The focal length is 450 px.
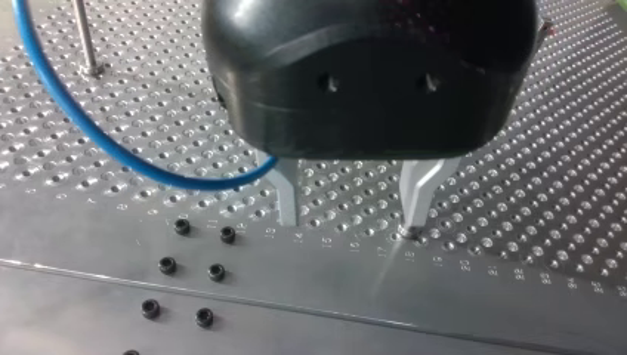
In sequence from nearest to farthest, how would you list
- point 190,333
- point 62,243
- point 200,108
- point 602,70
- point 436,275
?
point 190,333 < point 62,243 < point 436,275 < point 200,108 < point 602,70

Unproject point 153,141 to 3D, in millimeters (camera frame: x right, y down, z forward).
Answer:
(-129, -36, 354)

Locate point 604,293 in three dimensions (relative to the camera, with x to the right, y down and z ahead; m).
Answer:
(0.207, 0.076, 0.325)

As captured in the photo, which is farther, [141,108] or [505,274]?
[141,108]

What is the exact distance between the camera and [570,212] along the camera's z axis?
379 millimetres

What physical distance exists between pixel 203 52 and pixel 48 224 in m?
0.234

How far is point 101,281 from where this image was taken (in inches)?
10.52

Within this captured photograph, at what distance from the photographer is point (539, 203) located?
0.380 m

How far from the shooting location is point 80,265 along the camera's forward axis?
10.72 inches

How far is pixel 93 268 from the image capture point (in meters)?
0.272

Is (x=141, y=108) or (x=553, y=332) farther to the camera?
(x=141, y=108)

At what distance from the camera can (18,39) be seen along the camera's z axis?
41.2cm

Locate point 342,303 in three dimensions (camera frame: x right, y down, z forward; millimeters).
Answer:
(16, 73, 284)

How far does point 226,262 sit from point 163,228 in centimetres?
5.0

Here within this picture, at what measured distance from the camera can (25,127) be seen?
34.0 centimetres

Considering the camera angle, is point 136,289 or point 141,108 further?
point 141,108

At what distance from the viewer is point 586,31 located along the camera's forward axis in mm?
646

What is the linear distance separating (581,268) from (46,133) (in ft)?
1.358

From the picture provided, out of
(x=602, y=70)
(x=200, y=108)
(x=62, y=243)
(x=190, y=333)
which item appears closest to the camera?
(x=190, y=333)

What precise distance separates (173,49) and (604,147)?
0.440 m

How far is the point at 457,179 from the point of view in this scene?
384 millimetres

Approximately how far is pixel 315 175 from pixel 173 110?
0.136m

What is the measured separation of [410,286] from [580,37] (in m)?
0.526
